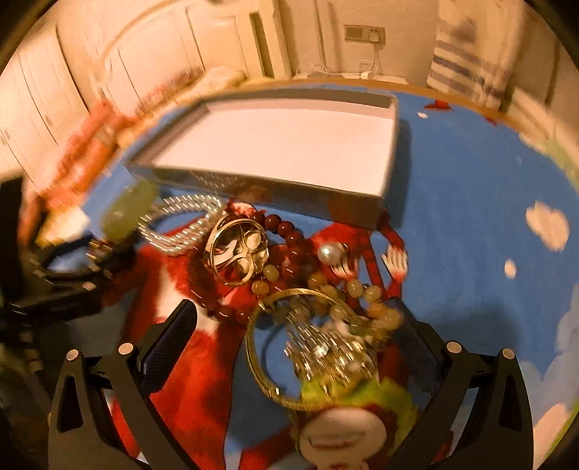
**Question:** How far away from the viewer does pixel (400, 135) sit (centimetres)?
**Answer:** Around 19.6 cm

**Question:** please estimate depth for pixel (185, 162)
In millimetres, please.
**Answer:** Around 227 mm

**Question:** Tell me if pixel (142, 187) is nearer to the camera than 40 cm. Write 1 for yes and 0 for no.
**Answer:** 1

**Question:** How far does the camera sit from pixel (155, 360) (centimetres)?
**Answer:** Around 6.3 cm

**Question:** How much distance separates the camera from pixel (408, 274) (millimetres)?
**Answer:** Around 120 mm

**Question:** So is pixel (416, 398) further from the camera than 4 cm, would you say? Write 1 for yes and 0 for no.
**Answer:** 1

